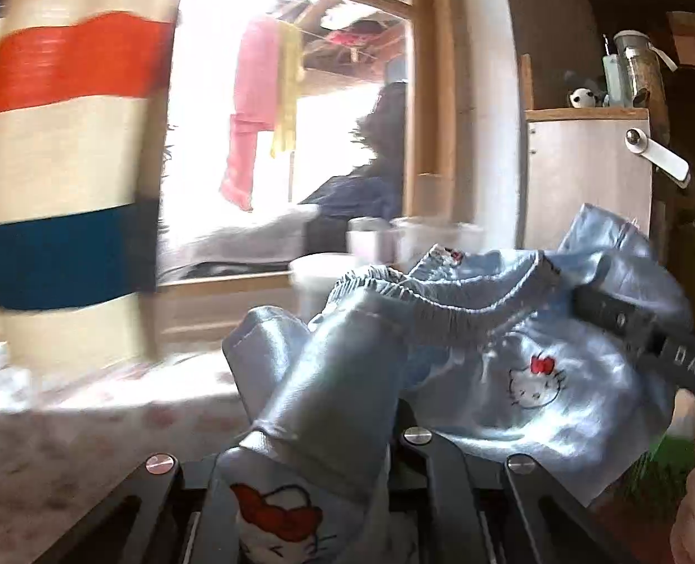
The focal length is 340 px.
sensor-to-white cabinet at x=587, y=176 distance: 14.7 inches.
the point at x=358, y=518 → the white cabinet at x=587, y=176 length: 19.3 inches.
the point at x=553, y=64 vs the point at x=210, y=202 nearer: The point at x=553, y=64.
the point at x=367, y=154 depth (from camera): 31.7 inches.
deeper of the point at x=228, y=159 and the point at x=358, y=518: The point at x=228, y=159.
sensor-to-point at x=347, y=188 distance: 28.8 inches.
